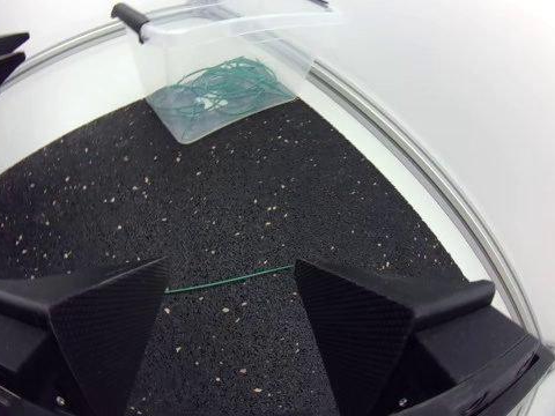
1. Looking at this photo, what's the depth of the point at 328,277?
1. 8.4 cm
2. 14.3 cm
1.
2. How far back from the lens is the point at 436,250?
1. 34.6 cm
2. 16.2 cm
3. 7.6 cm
1.
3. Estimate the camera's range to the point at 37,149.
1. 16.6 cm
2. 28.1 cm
2.
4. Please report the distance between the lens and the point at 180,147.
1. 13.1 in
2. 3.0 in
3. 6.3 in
1.
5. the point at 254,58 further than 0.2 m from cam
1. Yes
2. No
1.
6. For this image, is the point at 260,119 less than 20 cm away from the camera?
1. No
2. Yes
1.
